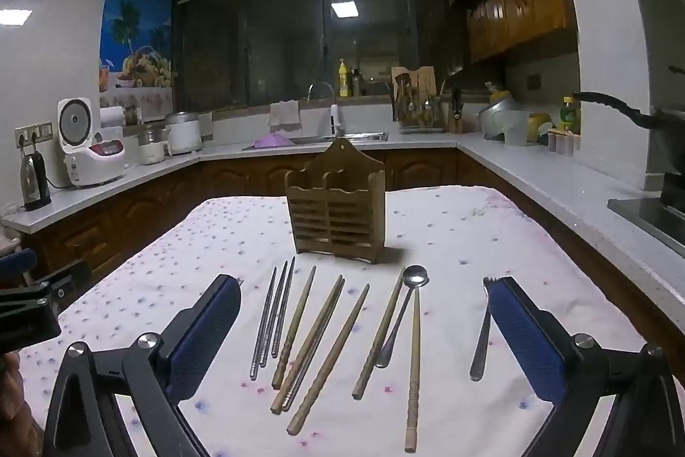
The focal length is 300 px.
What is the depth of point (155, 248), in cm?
50.2
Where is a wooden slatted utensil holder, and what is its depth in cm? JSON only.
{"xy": [337, 196], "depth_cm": 44.5}
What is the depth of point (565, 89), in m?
1.171
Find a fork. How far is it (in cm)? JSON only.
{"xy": [480, 356], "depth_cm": 24.9}
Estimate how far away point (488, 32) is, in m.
1.449
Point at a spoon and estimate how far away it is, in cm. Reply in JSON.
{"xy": [415, 274], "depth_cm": 39.5}
